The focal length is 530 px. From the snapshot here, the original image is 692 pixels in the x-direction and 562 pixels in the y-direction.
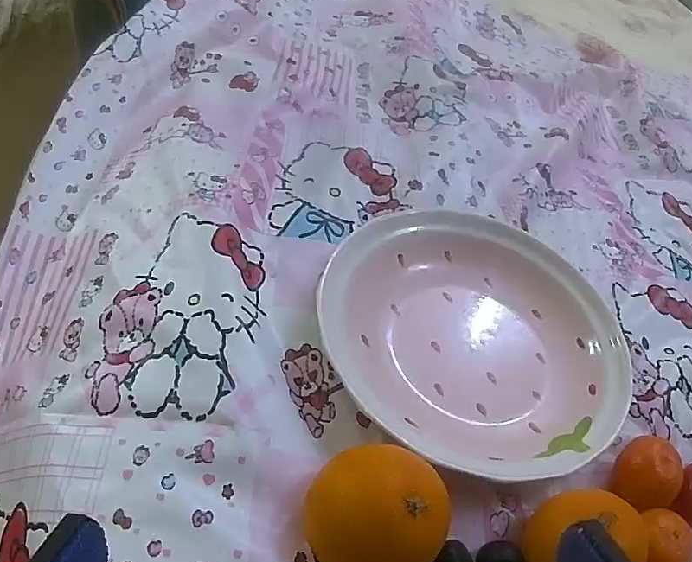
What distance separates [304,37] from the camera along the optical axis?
22.04 inches

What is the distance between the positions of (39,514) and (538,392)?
0.282 m

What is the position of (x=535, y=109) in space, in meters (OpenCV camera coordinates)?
(0.213, -0.202, 0.562)

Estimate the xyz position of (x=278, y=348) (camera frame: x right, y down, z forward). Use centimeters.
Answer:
(-3.6, 3.6, 28.4)

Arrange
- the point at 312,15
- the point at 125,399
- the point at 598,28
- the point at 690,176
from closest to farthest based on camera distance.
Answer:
the point at 125,399, the point at 690,176, the point at 312,15, the point at 598,28

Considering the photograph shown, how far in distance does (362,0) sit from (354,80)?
0.214 m

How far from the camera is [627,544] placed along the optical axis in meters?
0.188

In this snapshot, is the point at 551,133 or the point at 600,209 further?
the point at 551,133

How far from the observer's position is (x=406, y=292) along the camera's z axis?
1.119 ft

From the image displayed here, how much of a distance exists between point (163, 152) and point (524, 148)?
0.338 m

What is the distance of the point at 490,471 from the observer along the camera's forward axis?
0.230 metres

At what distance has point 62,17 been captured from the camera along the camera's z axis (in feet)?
1.895

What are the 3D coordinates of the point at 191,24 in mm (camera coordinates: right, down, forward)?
(-145, -256, 465)

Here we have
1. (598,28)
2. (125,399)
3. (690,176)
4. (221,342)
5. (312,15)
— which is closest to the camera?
(125,399)

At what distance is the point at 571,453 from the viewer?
251 millimetres

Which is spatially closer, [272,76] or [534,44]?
[272,76]

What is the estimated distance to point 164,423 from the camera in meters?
0.231

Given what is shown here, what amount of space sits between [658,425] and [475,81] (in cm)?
43.1

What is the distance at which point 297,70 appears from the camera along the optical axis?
51.1 cm

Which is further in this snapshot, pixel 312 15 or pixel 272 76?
pixel 312 15

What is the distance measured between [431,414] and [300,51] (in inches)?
16.66

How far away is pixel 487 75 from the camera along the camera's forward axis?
59.1 cm

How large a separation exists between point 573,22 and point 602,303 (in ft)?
2.932
